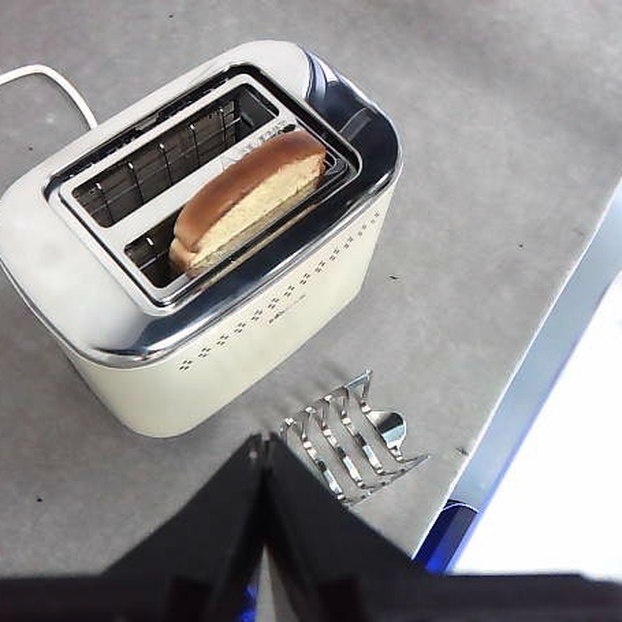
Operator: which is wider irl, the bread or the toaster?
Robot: The toaster.
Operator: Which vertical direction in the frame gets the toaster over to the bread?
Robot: Up.
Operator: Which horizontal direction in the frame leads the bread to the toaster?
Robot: Left.
